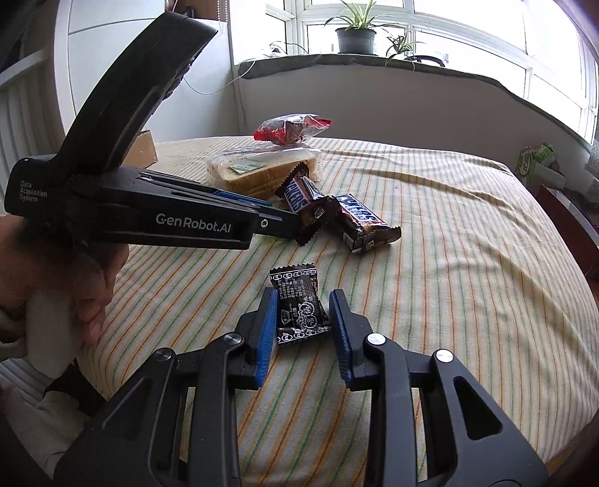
what is distance of pixel (225, 356) to the camera
Answer: 0.067 m.
So how far away from us is pixel (247, 176) in this picture?
Answer: 0.201 m.
Judging from the image, how far is pixel (247, 176) from pixel (225, 356)?
Answer: 0.166 m.
I want to know how far pixel (160, 165) is from pixel (273, 192).
Answer: 0.265 m.
Report the depth value at pixel (485, 289).
Answer: 0.120 m.
How much farther off is pixel (226, 66) than pixel (222, 210)?
Answer: 0.582 m.
Pixel (273, 192) or pixel (160, 165): which one is farther away from the camera?
Answer: Pixel (160, 165).
